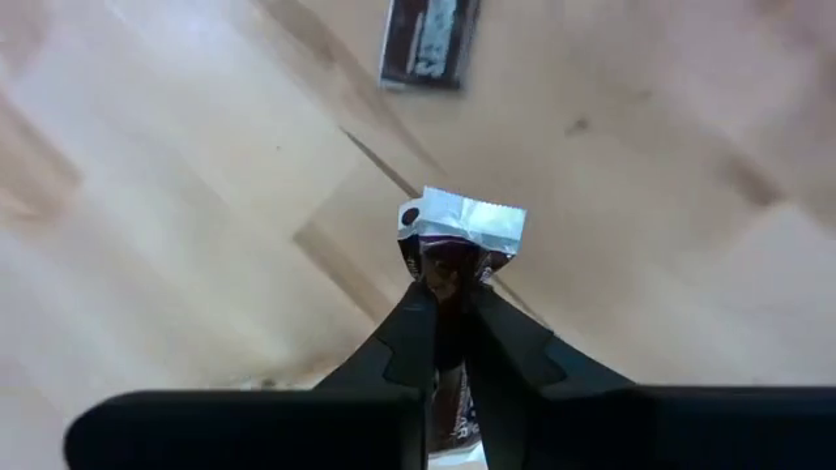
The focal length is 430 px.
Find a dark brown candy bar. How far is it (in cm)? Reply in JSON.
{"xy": [431, 26], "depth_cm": 14.1}
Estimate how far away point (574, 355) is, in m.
0.07
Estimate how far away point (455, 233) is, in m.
0.10
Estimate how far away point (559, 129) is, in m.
0.15
